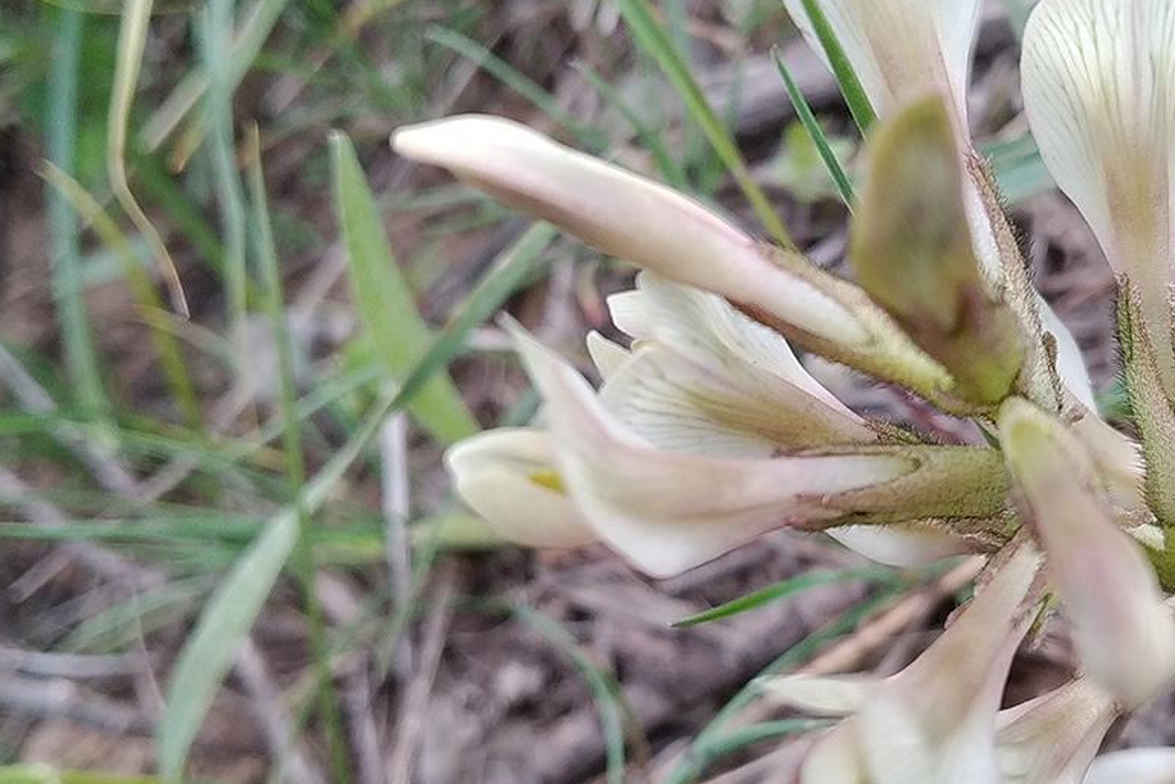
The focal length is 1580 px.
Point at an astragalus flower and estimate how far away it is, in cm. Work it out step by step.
Location: (673, 240)
Endpoints: (410, 126), (948, 378)
Size in pixels = sqrt((948 - 410)**2 + (378 - 126)**2) = 594 px
Real size ~ 2.5 cm
Distance from the camera = focal length * real size / size in pixels = 1580 * 2.5 / 594 = 6.6 cm
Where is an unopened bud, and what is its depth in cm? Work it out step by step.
Location: (929, 254)
Endpoints: (890, 118), (981, 404)
Size in pixels = sqrt((981 - 890)**2 + (404 - 118)**2) = 300 px
Real size ~ 1.1 cm
Distance from the camera = focal length * real size / size in pixels = 1580 * 1.1 / 300 = 5.8 cm
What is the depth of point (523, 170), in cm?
6.4
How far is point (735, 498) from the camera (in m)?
0.068
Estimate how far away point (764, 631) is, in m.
0.126
